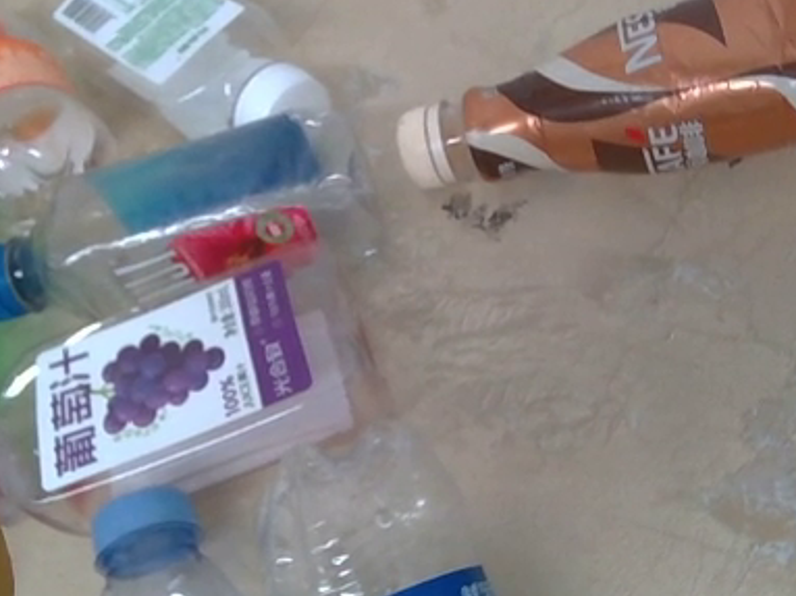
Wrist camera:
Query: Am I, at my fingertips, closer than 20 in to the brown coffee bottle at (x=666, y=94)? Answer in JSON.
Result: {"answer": true}
